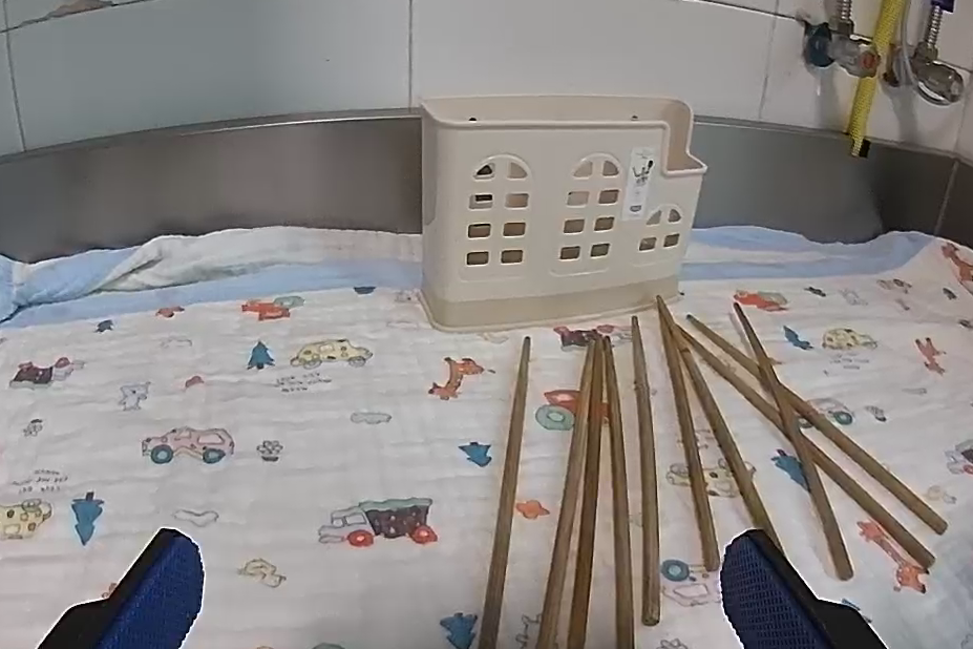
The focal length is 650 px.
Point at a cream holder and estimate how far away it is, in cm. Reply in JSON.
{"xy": [555, 216], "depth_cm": 39.5}
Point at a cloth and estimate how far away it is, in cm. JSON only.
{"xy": [204, 516], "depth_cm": 28.8}
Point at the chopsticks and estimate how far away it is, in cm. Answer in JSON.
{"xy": [618, 495], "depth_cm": 30.7}
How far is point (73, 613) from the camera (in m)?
0.08
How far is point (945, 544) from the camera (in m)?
0.27
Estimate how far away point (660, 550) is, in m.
0.28
